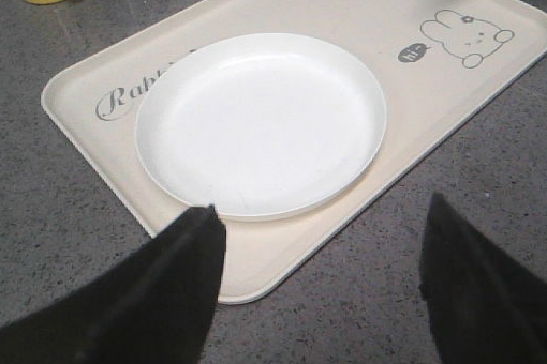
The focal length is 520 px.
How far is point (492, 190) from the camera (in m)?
0.362
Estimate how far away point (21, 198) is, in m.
0.366
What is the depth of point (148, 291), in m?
0.080
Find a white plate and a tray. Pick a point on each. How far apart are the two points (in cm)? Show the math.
White plate: pixel (256, 129), depth ≈ 39.9 cm
Tray: pixel (443, 40), depth ≈ 47.0 cm
Offset across the image ≈ 17.6 cm
Depth offset = 47.0 - 39.9 = 7.1 cm
Straight-line distance = sqrt(offset across the image^2 + depth offset^2) = sqrt(17.6^2 + 7.1^2) = 19.0 cm
